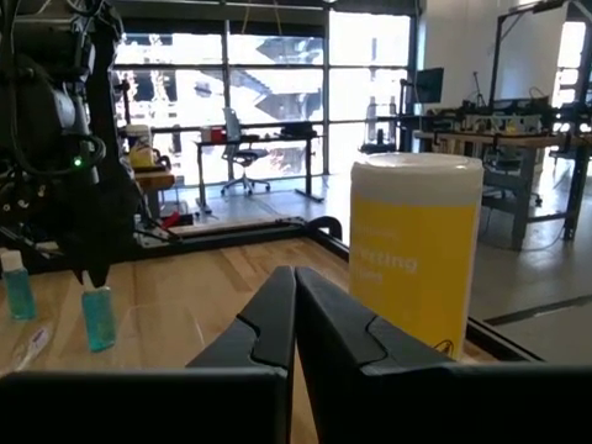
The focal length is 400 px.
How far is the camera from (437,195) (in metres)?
0.30

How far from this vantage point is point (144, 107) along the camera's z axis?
14.440ft

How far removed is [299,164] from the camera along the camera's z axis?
4.89 m

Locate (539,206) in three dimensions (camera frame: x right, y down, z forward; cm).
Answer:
(193.4, -12.4, 337.8)

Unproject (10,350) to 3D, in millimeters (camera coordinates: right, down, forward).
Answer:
(-327, 148, 433)

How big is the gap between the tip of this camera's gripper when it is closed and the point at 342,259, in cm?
61.0

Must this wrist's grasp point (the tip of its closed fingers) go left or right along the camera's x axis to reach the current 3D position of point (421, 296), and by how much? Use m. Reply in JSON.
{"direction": "right", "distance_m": 0.097}

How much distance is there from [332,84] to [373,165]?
16.724 feet

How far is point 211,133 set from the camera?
440.1cm

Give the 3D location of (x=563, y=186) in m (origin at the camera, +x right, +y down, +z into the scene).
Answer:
(2.250, -0.299, 3.594)

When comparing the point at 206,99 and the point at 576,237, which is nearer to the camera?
the point at 576,237

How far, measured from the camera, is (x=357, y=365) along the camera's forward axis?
0.203 feet

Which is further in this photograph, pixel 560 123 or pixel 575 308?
pixel 560 123

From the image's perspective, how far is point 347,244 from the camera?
0.79 m

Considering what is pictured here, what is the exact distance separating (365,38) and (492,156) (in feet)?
8.51

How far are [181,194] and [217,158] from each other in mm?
601

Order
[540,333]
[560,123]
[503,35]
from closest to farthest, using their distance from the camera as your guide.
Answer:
1. [540,333]
2. [560,123]
3. [503,35]

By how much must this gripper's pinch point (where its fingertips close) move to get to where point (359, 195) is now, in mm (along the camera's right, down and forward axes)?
(49, -39, 223)

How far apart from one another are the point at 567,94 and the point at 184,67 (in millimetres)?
4000

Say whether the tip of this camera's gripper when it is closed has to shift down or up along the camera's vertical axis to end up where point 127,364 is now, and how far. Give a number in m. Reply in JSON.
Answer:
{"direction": "down", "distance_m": 0.134}

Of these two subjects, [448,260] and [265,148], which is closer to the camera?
[448,260]

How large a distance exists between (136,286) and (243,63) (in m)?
4.58

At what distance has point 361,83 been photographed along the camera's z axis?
523.2cm

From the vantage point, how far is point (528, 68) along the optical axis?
4077mm

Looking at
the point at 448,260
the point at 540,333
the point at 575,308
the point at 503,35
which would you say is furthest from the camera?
the point at 503,35

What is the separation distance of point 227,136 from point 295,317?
4.53 metres

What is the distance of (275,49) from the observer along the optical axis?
15.799 ft
